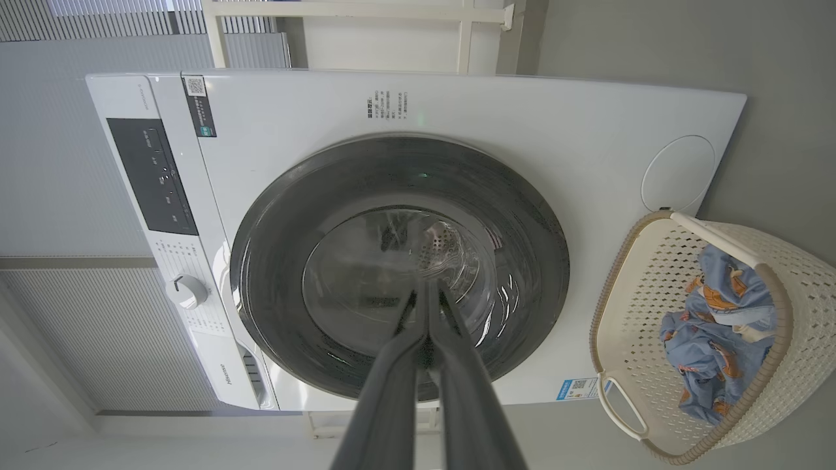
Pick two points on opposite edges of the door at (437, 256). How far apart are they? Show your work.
Actual size ≈ 42.7 cm
Endpoints: (240, 283), (564, 239)
Size in pixels = √((564 - 240)² + (283 - 239)²) = 327 px
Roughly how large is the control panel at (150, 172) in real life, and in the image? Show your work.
Actual size ≈ 14.6 cm
Endpoints: (133, 118), (171, 233)
Size in pixels = √((171 - 133)² + (233 - 118)²) = 121 px
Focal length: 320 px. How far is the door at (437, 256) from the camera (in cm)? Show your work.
Distance from the camera = focal length × actual size / size in pixels = 320 × 42.7 / 327 = 41.8 cm
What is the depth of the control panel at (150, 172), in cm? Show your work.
Distance from the camera = focal length × actual size / size in pixels = 320 × 14.6 / 121 = 38.6 cm
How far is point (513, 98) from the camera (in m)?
0.369
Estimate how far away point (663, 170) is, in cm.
42.1
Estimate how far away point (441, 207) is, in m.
0.405
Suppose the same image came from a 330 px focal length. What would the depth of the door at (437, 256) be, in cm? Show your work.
Distance from the camera = focal length × actual size / size in pixels = 330 × 42.7 / 327 = 43.1 cm
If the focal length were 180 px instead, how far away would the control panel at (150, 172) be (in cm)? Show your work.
Distance from the camera = focal length × actual size / size in pixels = 180 × 14.6 / 121 = 21.7 cm
